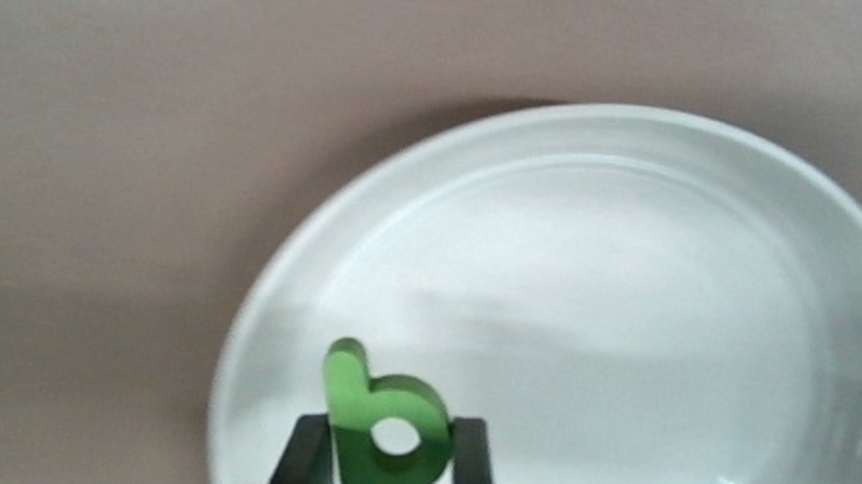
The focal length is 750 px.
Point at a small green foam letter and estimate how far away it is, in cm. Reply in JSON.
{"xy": [359, 400], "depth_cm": 14.8}
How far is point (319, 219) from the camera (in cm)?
17.9
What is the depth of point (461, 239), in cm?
20.5
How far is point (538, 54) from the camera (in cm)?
19.9
